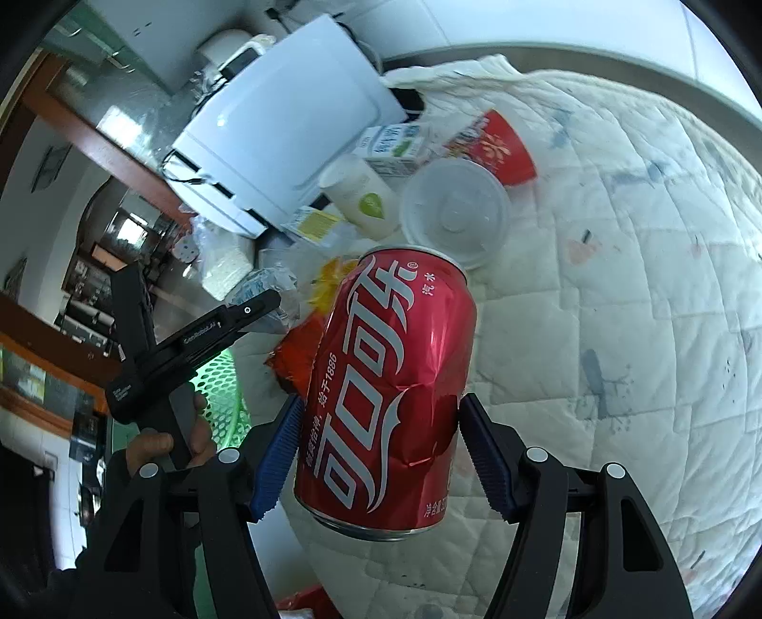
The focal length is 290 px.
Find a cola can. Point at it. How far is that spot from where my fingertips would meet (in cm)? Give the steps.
Where the fingertips would meet: at (382, 406), depth ≈ 12.9 cm
Cola can: at (390, 370), depth ≈ 9.7 cm
Ahead = object depth - fingertip depth = 9.7 - 12.9 = -3.2 cm
Right of the fingertips ≈ 0.2 cm
Down from the fingertips ≈ -2.1 cm
Distance = √(ahead² + right² + down²) = √((-3.2)² + 0.2² + (-2.1)²) = 3.8 cm
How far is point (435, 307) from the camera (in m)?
0.10
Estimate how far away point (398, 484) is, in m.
0.09
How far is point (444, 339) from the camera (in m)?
0.10
